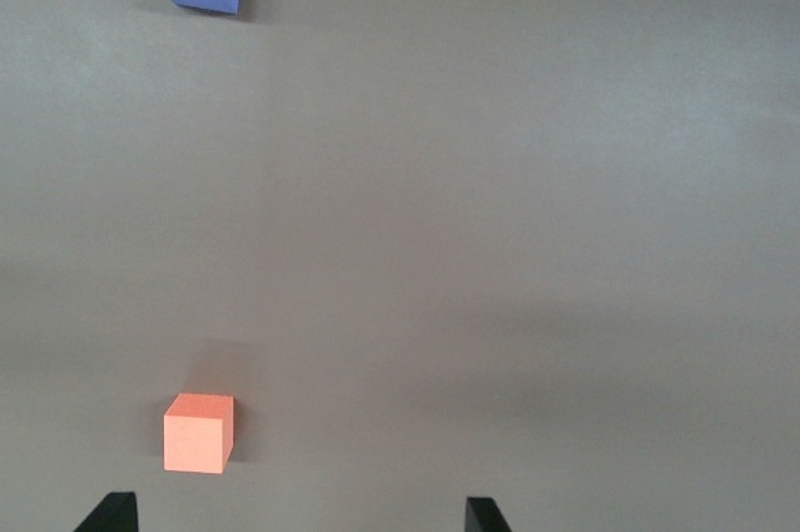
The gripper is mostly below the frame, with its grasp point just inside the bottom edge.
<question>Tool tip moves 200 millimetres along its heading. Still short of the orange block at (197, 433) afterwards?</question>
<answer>yep</answer>
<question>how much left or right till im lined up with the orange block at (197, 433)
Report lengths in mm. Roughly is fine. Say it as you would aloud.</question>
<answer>one hundred thirty-four millimetres to the left</answer>
